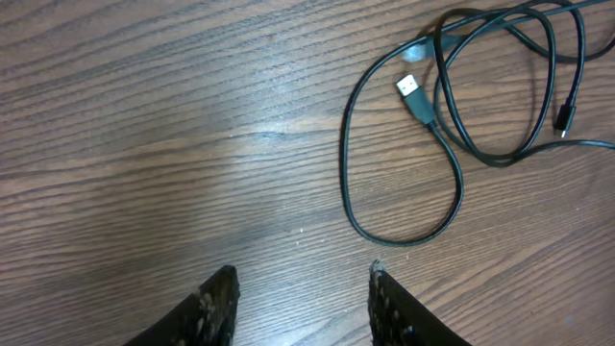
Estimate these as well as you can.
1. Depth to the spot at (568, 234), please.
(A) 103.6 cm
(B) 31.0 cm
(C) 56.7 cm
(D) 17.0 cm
B
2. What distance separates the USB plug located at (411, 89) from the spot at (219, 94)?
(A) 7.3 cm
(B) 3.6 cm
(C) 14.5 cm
C
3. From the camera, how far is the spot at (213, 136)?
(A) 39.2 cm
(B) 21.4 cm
B
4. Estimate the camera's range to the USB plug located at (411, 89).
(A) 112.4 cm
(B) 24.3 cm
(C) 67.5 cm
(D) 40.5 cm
B
